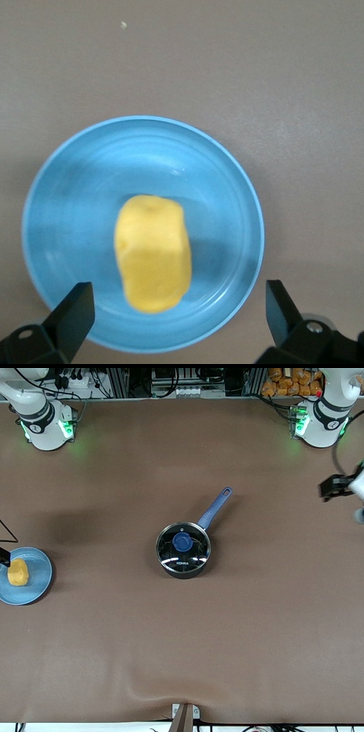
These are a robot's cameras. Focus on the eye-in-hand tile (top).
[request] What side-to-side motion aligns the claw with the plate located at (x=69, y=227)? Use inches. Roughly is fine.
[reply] 4 in to the left, more or less.
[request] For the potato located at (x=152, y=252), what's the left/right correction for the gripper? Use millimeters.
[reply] Approximately 23 mm to the left.
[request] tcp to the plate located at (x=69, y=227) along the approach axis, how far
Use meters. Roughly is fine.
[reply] 0.10 m.
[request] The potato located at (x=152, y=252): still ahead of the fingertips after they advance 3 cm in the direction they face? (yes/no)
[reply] yes
